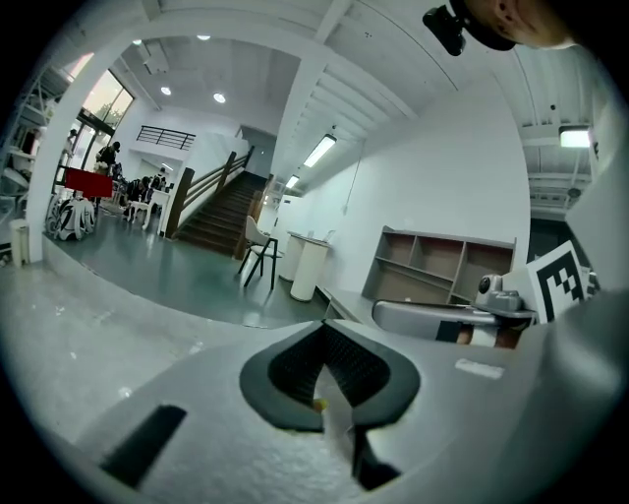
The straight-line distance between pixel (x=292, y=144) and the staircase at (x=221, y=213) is 2.18 metres.
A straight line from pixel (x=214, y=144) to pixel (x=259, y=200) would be 1.83 metres long.
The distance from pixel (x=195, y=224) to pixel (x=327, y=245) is 2.74 metres.
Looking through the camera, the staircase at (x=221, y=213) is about 3.02 metres away.
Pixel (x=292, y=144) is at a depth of 2.69 metres.
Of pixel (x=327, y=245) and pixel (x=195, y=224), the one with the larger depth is pixel (x=195, y=224).
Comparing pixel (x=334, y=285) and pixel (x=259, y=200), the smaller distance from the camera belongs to pixel (x=334, y=285).
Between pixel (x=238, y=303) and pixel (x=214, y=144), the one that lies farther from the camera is pixel (x=214, y=144).
